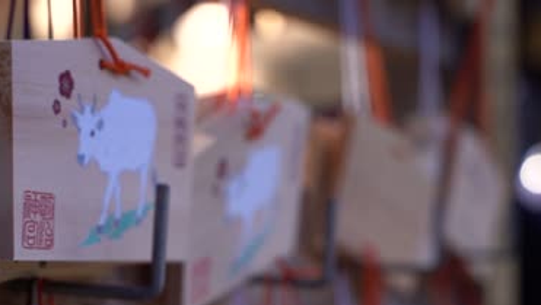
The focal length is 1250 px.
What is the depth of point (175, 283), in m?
0.614
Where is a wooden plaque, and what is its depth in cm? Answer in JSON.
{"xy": [86, 153], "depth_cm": 49.0}
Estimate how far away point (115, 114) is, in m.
0.505
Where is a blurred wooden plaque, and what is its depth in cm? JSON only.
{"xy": [244, 197], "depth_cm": 62.7}
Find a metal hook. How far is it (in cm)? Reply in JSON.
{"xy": [129, 289], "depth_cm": 53.3}
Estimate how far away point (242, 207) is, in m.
0.627
